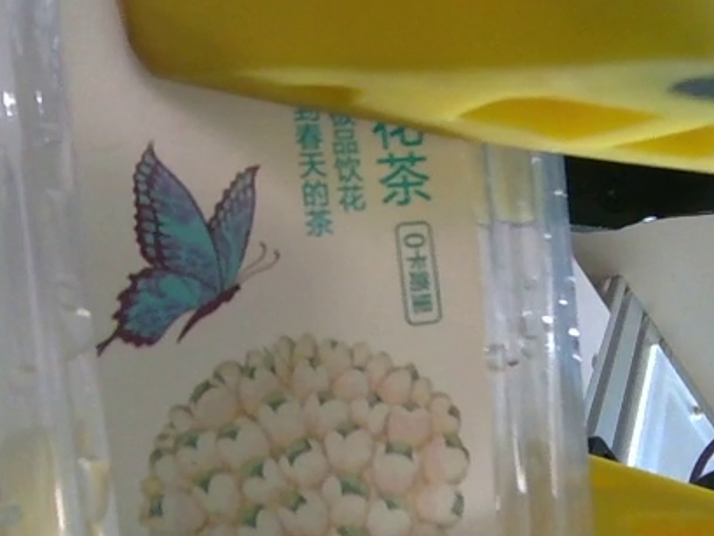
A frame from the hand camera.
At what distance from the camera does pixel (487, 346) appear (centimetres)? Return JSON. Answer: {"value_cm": 5.8}
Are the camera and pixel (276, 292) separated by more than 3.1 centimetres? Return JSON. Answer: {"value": true}
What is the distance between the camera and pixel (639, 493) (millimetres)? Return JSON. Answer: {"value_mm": 79}
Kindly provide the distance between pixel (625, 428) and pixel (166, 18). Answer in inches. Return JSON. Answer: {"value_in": 22.2}
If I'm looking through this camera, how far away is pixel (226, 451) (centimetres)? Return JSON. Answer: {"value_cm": 5.5}
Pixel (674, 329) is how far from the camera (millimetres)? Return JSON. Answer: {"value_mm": 668}
